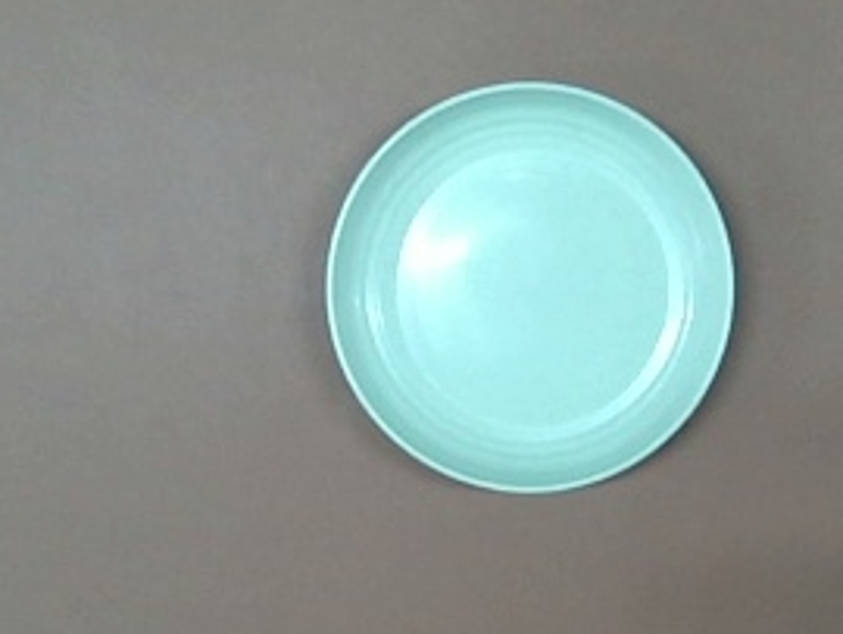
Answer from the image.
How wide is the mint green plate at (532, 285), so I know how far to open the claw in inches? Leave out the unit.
7.8
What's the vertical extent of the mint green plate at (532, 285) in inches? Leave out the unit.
0.8
